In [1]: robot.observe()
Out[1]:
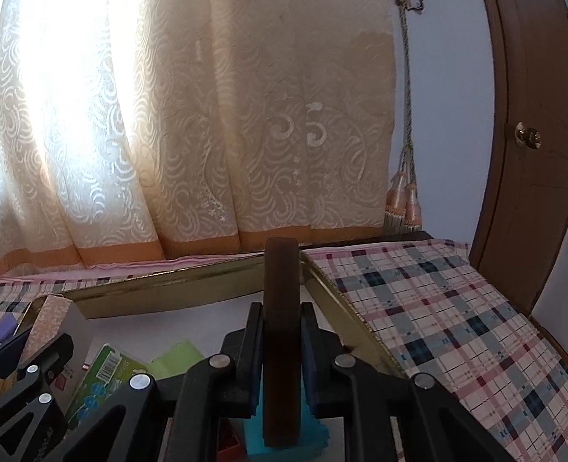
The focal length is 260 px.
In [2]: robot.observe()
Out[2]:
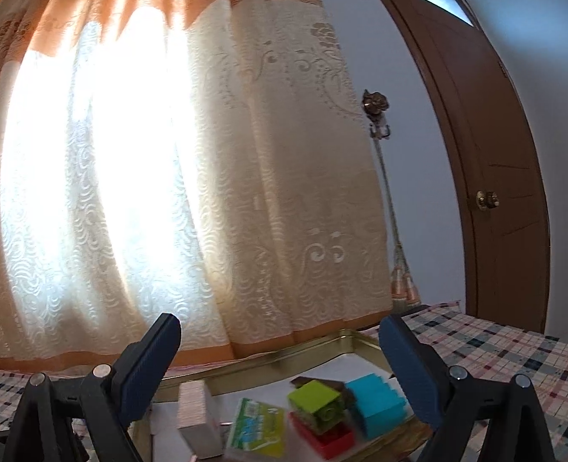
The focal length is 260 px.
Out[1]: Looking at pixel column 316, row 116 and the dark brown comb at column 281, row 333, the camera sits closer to the dark brown comb at column 281, row 333.
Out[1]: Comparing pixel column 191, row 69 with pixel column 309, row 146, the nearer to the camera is pixel column 191, row 69.
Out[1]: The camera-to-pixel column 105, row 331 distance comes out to 8 in.
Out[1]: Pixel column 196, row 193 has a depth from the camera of 12 in.
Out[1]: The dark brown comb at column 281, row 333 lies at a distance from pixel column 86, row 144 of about 12 in.
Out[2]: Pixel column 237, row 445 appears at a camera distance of 6 in.
